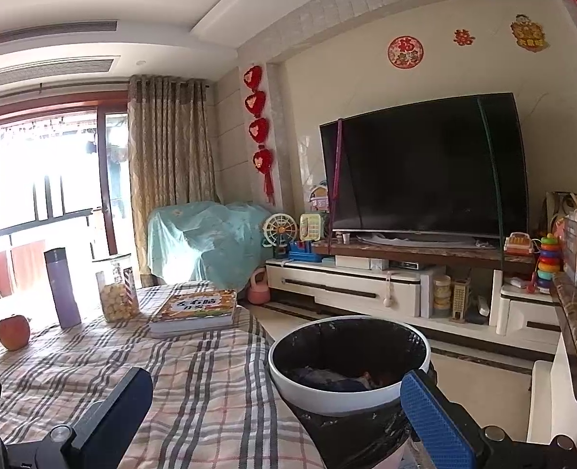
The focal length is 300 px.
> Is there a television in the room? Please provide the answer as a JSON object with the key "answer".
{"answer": "yes"}
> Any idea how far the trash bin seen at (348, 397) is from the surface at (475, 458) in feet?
0.7 feet.
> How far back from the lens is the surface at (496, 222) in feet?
3.8 feet.
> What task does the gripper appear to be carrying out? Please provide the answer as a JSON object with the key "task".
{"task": "possibly placing an item in the bin or moving the bin, though a single image does not make this certain"}
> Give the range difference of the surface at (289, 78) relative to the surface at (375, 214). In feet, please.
1.9 feet.
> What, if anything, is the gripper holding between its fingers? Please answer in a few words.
Nothing appears to be held.
